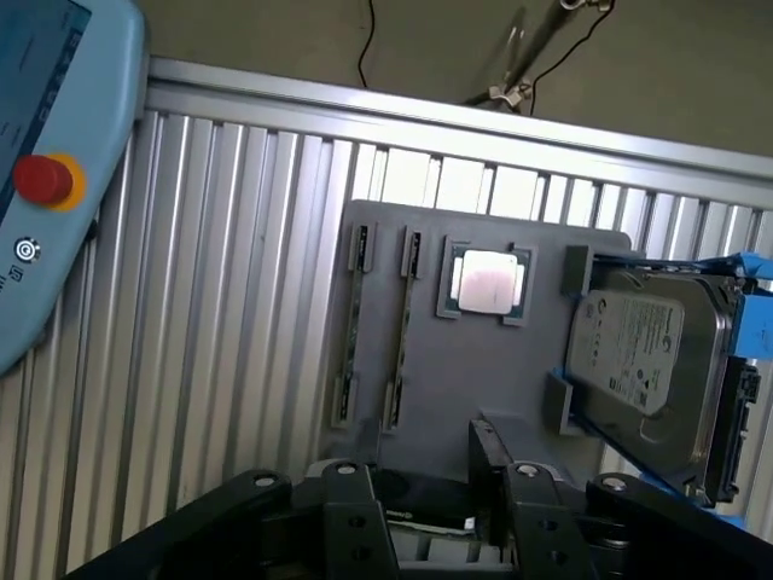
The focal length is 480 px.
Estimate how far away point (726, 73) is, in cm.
117.3
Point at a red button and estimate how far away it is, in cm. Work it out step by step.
Location: (41, 178)
Edges: (42, 156), (42, 203)
Size in the image = 203 - 156 = 47 px
Physical size: about 2.8 cm
Distance = focal length * physical size / size in the image = 480 * 2.8 / 47 = 28.6 cm
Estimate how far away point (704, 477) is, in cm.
20.2
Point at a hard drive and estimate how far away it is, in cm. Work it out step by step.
Location: (664, 393)
Edges: (648, 473), (675, 272)
Size in the image = sqrt((675 - 648)^2 + (473 - 272)^2) = 203 px
Physical size: about 10.1 cm
Distance = focal length * physical size / size in the image = 480 * 10.1 / 203 = 23.9 cm
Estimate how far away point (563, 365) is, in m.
0.349
